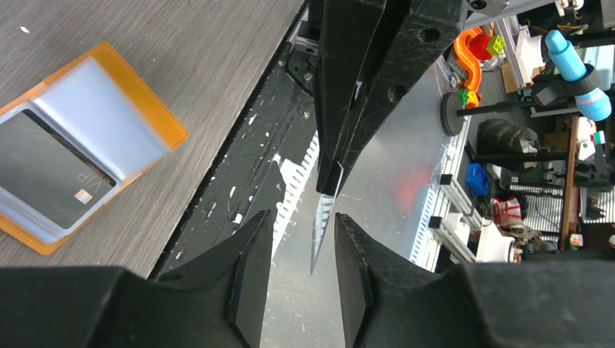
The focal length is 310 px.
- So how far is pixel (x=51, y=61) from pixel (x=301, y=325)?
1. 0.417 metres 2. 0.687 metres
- 1.
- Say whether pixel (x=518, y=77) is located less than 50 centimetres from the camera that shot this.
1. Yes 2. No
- 2.
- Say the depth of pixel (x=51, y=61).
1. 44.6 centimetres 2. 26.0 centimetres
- 2.
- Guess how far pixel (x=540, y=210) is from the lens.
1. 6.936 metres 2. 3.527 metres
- 2.
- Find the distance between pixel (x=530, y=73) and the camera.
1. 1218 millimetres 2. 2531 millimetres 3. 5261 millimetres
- 1.
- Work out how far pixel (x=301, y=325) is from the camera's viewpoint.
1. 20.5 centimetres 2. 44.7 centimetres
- 2.
